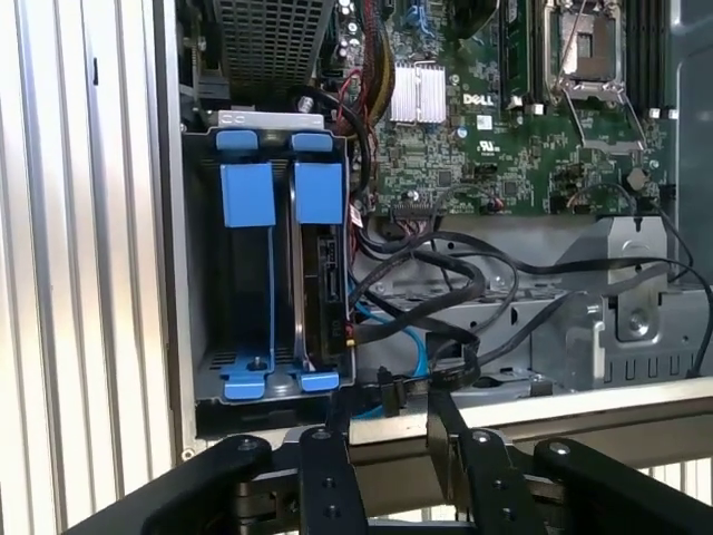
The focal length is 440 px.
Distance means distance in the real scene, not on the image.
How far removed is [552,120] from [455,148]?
0.10 metres

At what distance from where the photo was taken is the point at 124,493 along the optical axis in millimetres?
318

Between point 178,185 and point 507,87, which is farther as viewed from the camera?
point 507,87

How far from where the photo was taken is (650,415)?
8.65 inches

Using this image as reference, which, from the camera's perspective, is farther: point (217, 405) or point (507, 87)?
point (507, 87)

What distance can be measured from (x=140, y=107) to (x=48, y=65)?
2.51 inches

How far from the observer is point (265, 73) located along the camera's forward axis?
10.42 inches

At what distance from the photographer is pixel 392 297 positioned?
0.34 meters

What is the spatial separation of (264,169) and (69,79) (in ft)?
0.74

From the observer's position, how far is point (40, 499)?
0.31 meters

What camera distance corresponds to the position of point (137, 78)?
1.051ft

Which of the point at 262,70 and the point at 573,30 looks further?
the point at 573,30

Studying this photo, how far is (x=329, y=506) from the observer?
0.08 metres

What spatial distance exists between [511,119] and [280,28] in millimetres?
223

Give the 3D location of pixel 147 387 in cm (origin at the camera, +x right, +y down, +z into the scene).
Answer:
(-15.3, 8.4, 32.3)

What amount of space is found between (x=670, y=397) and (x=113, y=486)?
0.36 meters

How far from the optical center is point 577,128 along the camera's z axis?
37.3 centimetres

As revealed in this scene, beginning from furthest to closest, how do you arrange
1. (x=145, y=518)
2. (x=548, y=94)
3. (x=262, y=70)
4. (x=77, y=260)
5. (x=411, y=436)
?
(x=548, y=94)
(x=77, y=260)
(x=262, y=70)
(x=411, y=436)
(x=145, y=518)

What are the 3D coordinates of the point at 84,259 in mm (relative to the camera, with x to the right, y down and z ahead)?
(-194, -10, 312)

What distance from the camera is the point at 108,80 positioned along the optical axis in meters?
0.32

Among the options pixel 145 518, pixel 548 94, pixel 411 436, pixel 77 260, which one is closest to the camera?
pixel 145 518

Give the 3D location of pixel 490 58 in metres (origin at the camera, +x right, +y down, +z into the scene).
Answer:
(0.110, -0.174, 0.355)

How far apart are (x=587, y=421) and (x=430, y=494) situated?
86 millimetres
